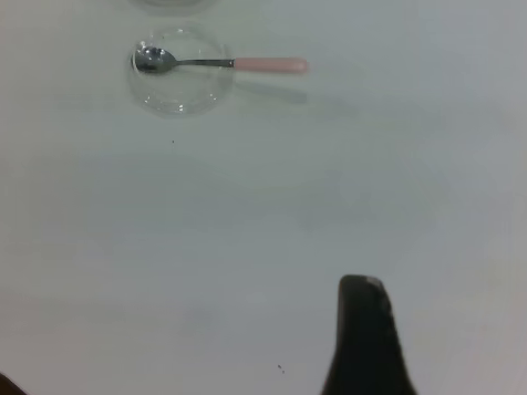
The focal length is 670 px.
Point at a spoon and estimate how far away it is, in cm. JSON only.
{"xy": [151, 60], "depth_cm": 55.1}
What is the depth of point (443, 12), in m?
0.58
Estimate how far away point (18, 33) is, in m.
0.56
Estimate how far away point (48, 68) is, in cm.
54.5
